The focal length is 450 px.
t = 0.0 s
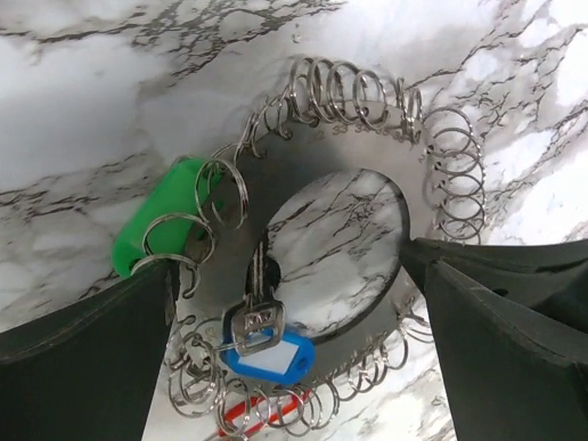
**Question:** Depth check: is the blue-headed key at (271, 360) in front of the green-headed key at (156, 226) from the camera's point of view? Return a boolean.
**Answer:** false

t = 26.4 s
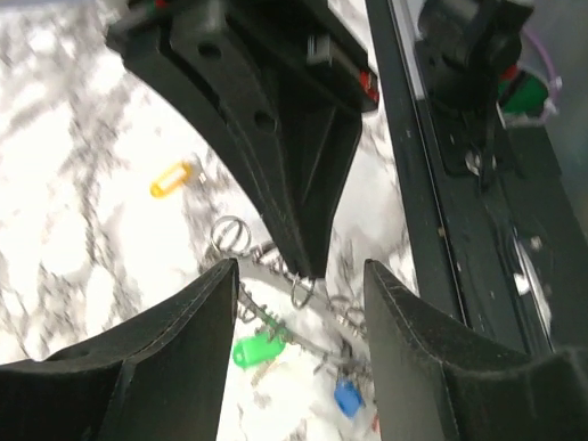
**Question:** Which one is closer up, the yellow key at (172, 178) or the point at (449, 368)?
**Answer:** the point at (449, 368)

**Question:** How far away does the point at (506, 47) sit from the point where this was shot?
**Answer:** about 14.2 in

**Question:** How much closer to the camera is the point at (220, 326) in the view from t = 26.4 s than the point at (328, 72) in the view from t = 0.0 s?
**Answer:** 1.6 in

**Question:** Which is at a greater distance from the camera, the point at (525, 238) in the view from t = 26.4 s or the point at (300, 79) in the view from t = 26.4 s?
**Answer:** the point at (525, 238) in the view from t = 26.4 s

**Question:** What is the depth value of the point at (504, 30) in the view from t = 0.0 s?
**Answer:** about 7.7 in

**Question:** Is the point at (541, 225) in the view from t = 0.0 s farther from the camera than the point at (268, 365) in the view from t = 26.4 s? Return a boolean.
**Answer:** false

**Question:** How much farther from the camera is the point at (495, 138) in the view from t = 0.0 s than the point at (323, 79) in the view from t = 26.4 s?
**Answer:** 1.4 in

